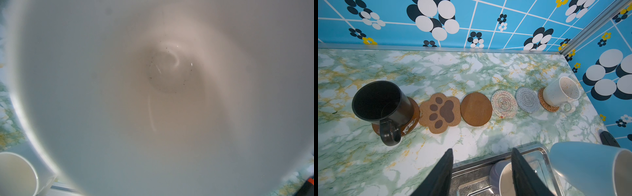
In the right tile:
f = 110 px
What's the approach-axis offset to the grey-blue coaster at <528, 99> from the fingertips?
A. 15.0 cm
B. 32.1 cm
B
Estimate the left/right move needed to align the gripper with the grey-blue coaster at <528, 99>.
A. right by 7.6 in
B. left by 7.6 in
A
